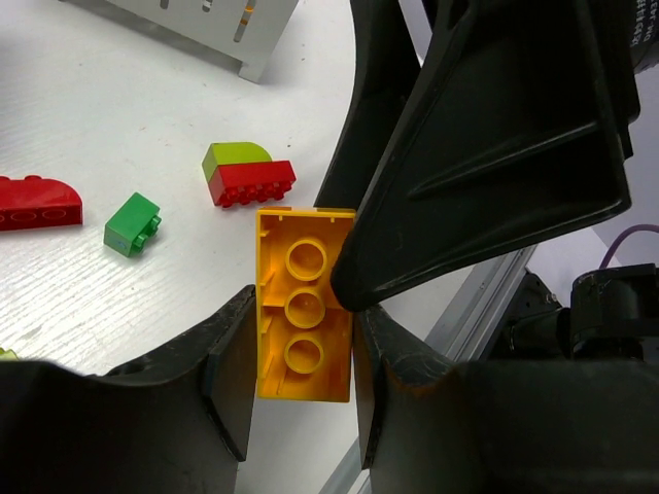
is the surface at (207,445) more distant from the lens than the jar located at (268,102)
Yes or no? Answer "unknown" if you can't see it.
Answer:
unknown
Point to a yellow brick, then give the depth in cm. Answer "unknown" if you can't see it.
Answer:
(304,329), 13.2 centimetres
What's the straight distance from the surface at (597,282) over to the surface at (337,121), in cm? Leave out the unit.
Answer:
28.7
